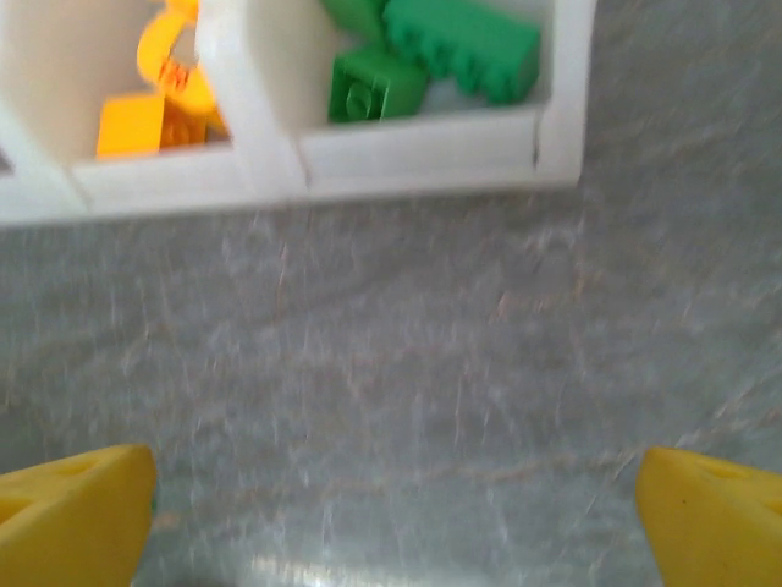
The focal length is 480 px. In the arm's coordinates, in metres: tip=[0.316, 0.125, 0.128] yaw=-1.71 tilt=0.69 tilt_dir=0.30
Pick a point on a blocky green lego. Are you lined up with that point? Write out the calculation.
Blocky green lego: at (375, 86)
Spot straight below the gripper: (485, 415)
Gap right in the picture ≈ -0.037 m
Gap up in the picture ≈ 0.135 m
Picture right, in the arm's axes = (cos(yaw), sin(yaw)) = (cos(-1.71), sin(-1.71)) = (-0.139, -0.990)
Picture up, in the arm's axes = (-sin(yaw), cos(yaw)) = (0.990, -0.139)
Move = gap right × picture right + gap up × picture up = -0.037 × (-0.139, -0.990) + 0.135 × (0.990, -0.139) = (0.139, 0.018) m
Goal = tip + move = (0.316, 0.125) + (0.139, 0.018) = (0.455, 0.143) m
Distance to move = √(0.139² + 0.018²) = 0.140 m
Lined up (within 0.02 m)? 0.140 ≥ 0.02, so no
